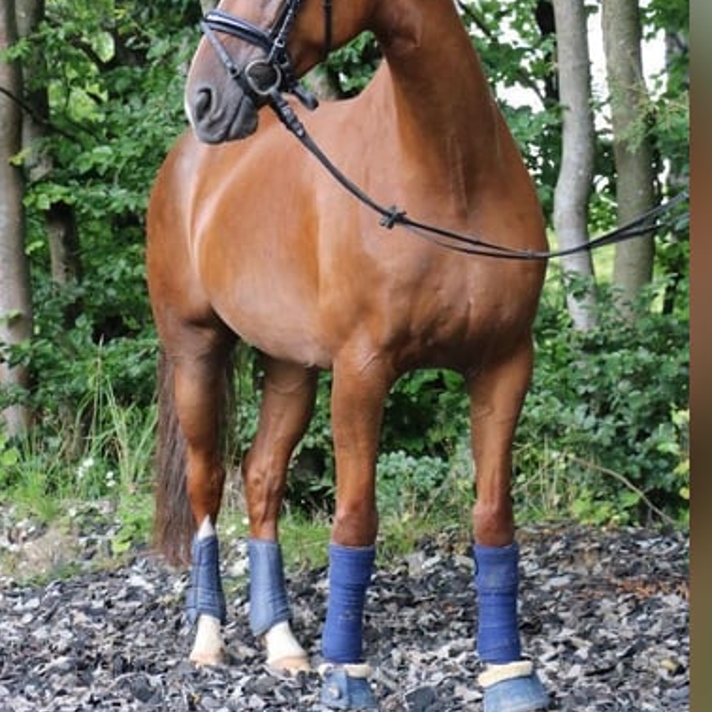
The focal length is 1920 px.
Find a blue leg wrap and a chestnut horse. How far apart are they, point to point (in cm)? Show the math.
Blue leg wrap: pixel (347, 603), depth ≈ 451.5 cm
Chestnut horse: pixel (336, 260), depth ≈ 442.2 cm
Difference in the image plane ≈ 81.1 cm
Depth difference = 451.5 - 442.2 = 9.3 cm
Distance = √(difference in the image plane² + depth difference²) = √(81.1² + 9.3²) = 81.6 cm
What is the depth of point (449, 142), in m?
4.330
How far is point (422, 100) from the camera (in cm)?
429.8
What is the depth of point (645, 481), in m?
6.514
